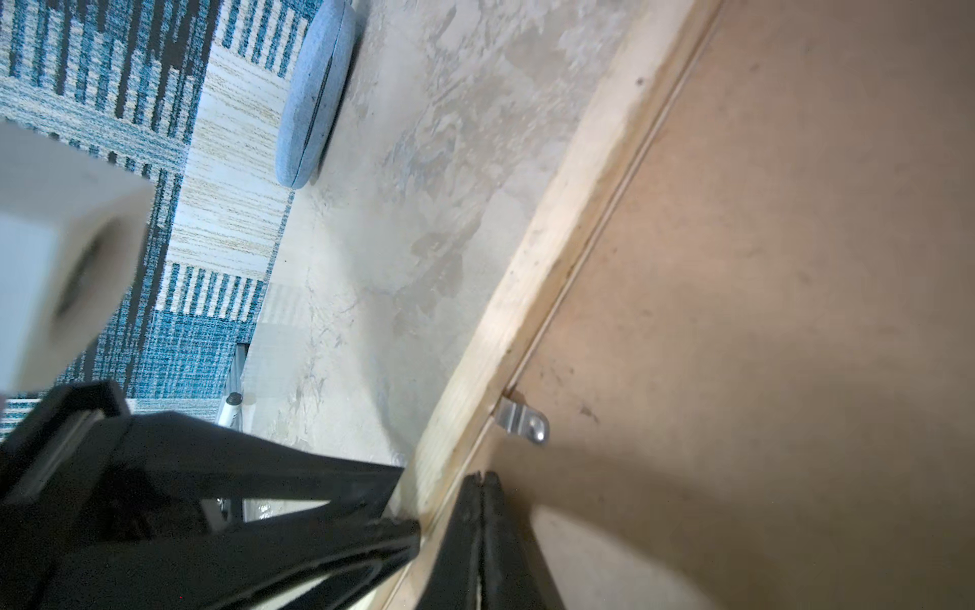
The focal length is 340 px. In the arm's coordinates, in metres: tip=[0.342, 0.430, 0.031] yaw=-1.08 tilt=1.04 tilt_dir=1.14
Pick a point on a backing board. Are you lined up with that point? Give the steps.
Backing board: at (791, 264)
Going straight down, the gripper lands at: (509, 489)
Gap right in the picture ≈ 0.075 m
Gap up in the picture ≈ 0.044 m
Picture right, in the arm's axes = (cos(yaw), sin(yaw)) = (cos(-1.08), sin(-1.08)) = (0.471, -0.882)
Picture up, in the arm's axes = (-sin(yaw), cos(yaw)) = (0.882, 0.471)
Move = gap right × picture right + gap up × picture up = 0.075 × (0.471, -0.882) + 0.044 × (0.882, 0.471) = (0.074, -0.045) m
Target = tip + move = (0.342, 0.430) + (0.074, -0.045) = (0.416, 0.385) m
Length of the move = √(0.074² + (-0.045)²) = 0.087 m
Lined up (within 0.02 m)? 0.087 ≥ 0.02, so no
